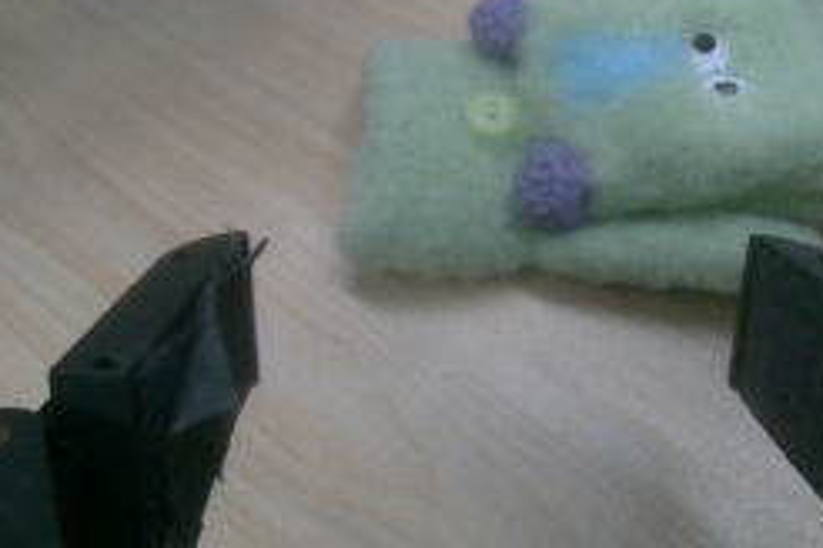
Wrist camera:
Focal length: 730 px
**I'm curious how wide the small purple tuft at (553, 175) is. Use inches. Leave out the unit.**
0.5

